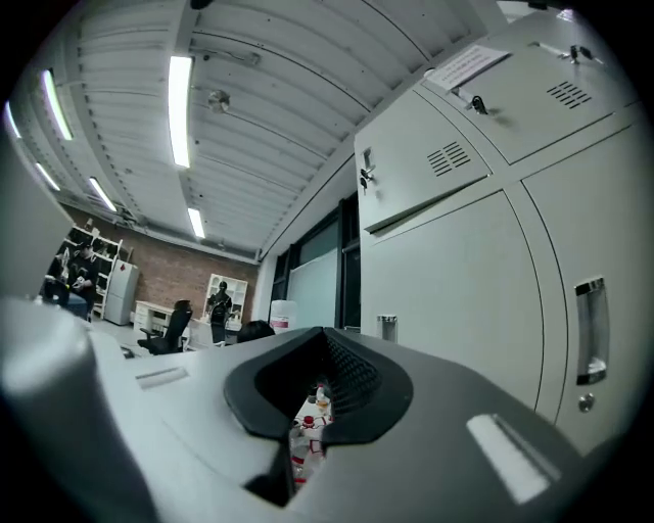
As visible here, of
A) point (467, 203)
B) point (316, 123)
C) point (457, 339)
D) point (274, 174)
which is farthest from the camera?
point (274, 174)

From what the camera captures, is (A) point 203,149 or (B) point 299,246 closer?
(A) point 203,149

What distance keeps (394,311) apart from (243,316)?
454.5cm

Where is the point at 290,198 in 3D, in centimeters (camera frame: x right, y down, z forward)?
(-58.3, -94.9, 233.7)

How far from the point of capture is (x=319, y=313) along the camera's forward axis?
186.6 cm

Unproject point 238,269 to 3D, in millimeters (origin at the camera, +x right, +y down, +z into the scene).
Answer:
(-2551, 315, 4087)

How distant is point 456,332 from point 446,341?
0.019m

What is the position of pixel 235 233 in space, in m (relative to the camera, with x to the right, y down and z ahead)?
(-2.229, -0.603, 3.412)

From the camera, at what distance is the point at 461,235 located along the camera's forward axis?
17.8 cm

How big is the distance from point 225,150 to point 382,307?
90.36 inches

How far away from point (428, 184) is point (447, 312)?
213mm

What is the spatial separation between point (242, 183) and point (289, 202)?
2.604 ft

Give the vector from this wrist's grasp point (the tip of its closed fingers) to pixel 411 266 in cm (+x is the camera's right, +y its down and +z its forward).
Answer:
(14.6, -4.0, 13.1)

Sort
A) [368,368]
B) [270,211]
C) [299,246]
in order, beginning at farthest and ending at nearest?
[299,246], [270,211], [368,368]

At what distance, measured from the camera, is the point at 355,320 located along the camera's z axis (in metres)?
1.399

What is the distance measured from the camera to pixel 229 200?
2349 mm

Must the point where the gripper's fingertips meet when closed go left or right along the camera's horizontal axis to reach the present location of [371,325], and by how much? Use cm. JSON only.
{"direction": "right", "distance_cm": 9.0}

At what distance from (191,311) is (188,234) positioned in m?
2.830

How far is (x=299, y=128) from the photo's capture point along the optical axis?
4.262ft

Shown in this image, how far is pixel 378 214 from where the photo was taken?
0.317m

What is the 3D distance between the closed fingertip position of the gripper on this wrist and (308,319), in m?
2.112

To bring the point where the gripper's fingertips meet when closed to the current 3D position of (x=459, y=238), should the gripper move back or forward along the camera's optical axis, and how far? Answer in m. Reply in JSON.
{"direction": "forward", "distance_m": 0.073}

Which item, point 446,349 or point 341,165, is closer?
point 446,349

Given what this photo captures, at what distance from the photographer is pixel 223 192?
7.044ft

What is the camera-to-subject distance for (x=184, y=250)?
3.451 metres

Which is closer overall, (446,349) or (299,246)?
(446,349)

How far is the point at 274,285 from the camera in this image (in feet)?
11.823
